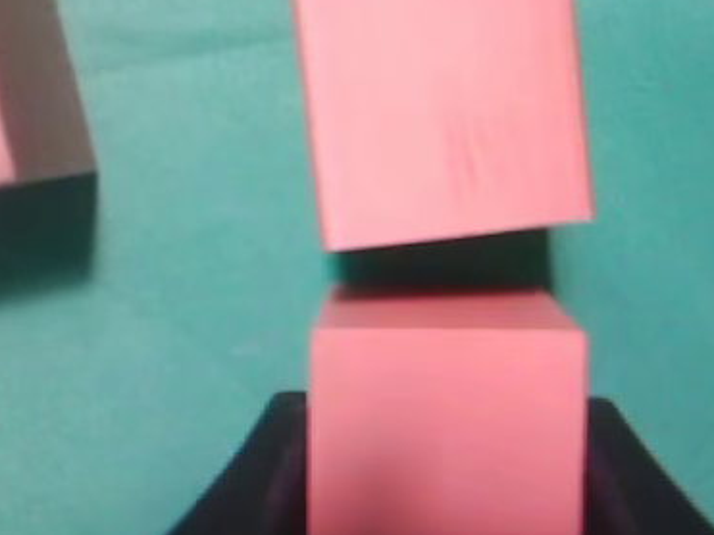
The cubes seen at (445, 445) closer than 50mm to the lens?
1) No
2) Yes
1) No
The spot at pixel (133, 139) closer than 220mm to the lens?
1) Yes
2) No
1) Yes
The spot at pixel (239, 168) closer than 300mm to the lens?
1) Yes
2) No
1) Yes
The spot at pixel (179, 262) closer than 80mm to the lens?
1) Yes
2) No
2) No
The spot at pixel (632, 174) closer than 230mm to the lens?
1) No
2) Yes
2) Yes
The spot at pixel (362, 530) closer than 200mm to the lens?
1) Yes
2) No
1) Yes
